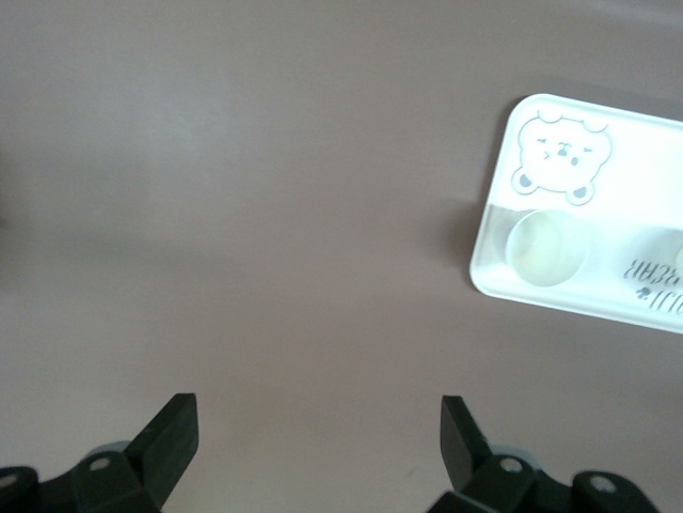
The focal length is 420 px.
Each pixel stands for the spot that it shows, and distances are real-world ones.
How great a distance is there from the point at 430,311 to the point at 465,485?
397 mm

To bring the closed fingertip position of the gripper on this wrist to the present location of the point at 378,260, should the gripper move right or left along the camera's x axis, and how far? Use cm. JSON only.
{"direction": "right", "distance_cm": 4.9}

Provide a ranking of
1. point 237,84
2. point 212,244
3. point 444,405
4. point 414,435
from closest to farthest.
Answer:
point 444,405, point 237,84, point 212,244, point 414,435

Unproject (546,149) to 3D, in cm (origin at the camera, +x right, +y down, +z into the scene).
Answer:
(21.8, -12.1, 44.3)

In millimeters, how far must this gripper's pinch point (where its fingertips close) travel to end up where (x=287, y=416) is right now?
383

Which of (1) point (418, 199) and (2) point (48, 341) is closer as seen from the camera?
(1) point (418, 199)

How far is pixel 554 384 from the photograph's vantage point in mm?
500

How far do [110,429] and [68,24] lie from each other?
47.6cm

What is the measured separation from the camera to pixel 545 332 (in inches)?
19.20

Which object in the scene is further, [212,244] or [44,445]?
[44,445]

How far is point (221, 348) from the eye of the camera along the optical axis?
0.50 m

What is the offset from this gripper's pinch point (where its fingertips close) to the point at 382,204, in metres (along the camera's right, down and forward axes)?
(0.052, -0.125, 0.298)

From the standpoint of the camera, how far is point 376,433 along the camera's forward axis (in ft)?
1.71

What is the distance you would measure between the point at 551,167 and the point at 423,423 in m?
0.34

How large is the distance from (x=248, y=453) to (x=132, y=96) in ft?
1.47

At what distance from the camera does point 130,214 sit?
472 mm

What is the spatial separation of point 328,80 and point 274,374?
0.34 meters

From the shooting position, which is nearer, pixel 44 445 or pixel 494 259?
pixel 494 259

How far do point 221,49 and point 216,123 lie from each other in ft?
0.25

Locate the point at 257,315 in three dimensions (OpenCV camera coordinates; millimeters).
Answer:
(-104, 65, 492)

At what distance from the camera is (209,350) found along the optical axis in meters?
0.50

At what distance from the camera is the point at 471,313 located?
485mm

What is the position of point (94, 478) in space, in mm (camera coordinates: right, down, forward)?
(-60, 52, 99)

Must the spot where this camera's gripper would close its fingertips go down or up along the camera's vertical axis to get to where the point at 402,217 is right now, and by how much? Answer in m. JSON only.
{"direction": "up", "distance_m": 0.111}

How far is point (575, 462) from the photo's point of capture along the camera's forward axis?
0.52 metres

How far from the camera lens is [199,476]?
0.54 meters

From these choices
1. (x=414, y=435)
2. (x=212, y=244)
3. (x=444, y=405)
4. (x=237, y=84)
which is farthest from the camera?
(x=414, y=435)
